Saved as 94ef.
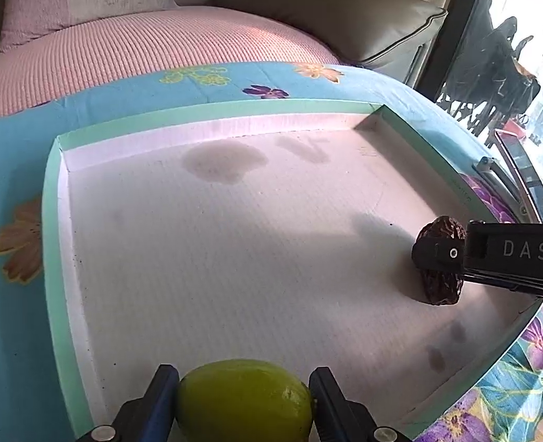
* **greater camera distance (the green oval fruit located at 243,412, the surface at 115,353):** surface at 115,353
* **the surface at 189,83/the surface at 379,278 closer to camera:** surface at 379,278
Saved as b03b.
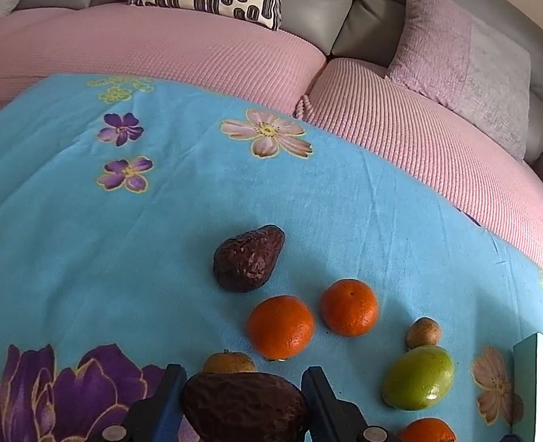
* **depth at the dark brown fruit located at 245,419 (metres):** 0.082
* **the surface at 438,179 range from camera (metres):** 0.396
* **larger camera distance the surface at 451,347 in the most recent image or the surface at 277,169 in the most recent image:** surface at 277,169 in the most recent image
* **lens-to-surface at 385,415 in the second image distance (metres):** 0.157
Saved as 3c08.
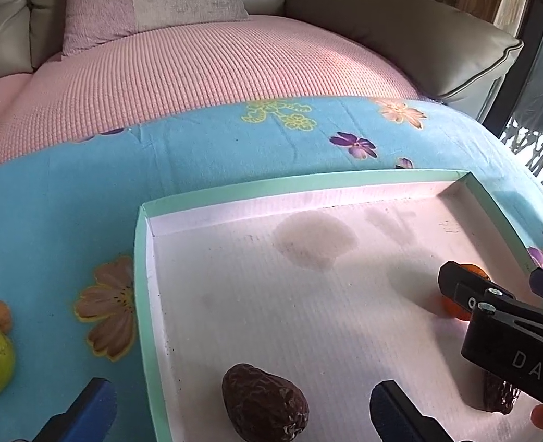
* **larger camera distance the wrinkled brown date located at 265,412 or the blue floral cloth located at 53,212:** blue floral cloth
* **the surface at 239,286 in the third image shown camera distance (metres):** 0.192
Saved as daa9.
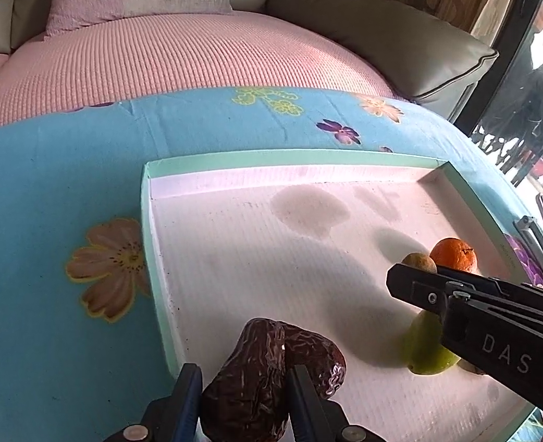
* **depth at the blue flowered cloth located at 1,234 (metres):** 0.164
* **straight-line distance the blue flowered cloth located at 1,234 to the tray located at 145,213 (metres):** 0.119
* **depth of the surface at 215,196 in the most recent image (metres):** 0.220
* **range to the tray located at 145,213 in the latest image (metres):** 0.161
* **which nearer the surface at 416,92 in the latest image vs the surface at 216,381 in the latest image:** surface at 216,381 in the latest image
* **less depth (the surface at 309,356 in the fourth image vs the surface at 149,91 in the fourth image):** surface at 309,356 in the fourth image
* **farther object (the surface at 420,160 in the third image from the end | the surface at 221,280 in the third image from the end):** surface at 420,160 in the third image from the end
